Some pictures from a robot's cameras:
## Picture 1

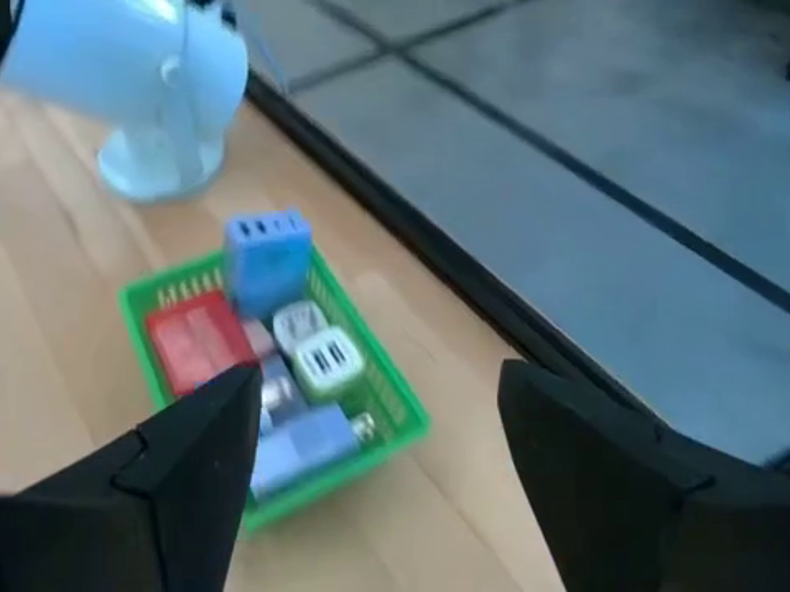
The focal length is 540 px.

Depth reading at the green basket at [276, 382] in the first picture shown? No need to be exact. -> The green basket at [276, 382] in the first picture shown lies at roughly 27 centimetres from the camera.
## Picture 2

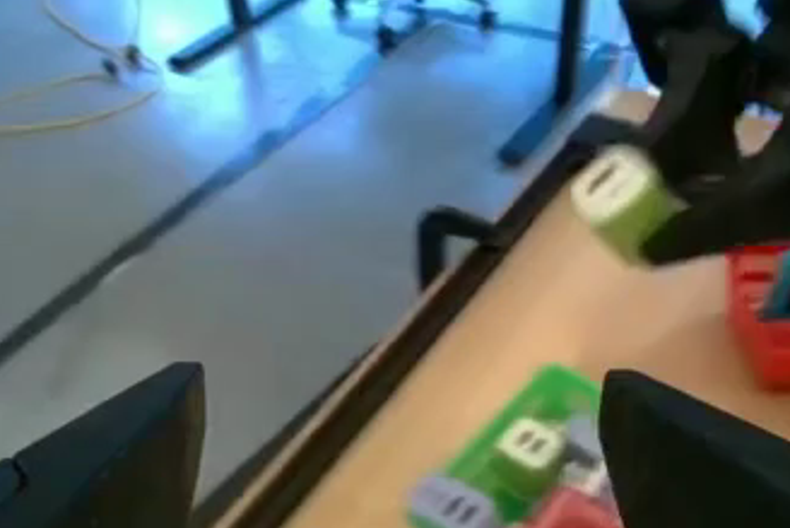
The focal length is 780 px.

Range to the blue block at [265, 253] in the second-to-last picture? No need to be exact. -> From the look of it, the blue block at [265, 253] in the second-to-last picture is 29 centimetres from the camera.
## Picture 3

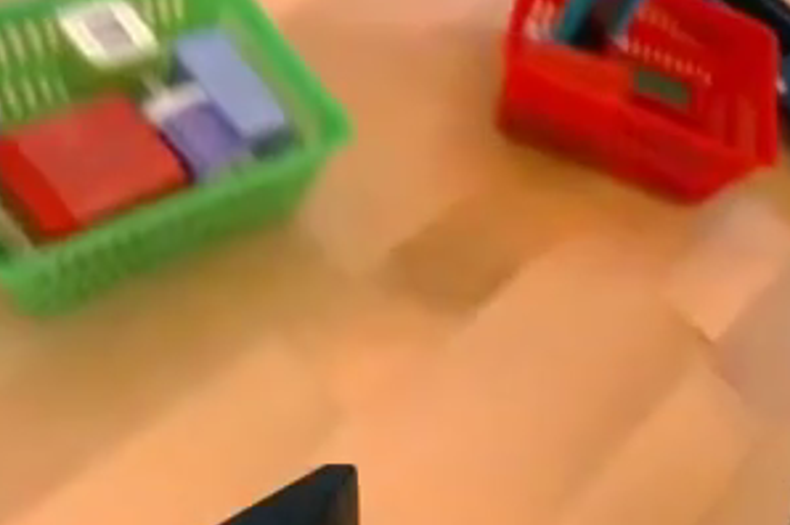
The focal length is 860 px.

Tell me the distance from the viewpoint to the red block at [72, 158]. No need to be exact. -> Looking through the camera, the red block at [72, 158] is about 30 centimetres away.
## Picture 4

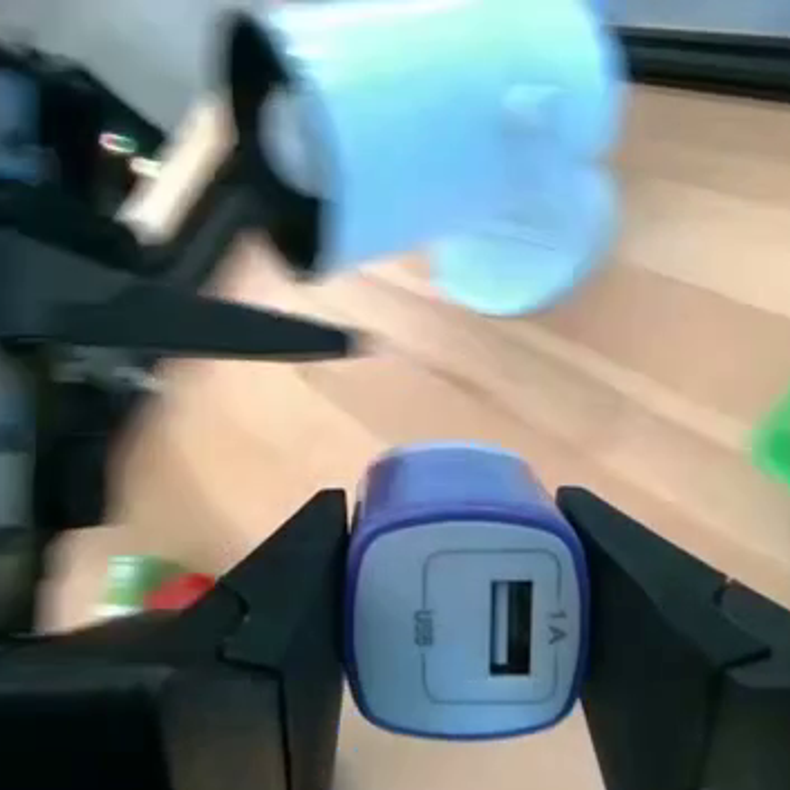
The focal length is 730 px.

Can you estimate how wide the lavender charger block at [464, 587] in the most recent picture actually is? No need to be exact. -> The breadth of the lavender charger block at [464, 587] in the most recent picture is about 3 centimetres.
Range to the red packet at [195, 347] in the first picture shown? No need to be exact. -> Relative to the camera, the red packet at [195, 347] in the first picture shown sits at a depth of 28 centimetres.
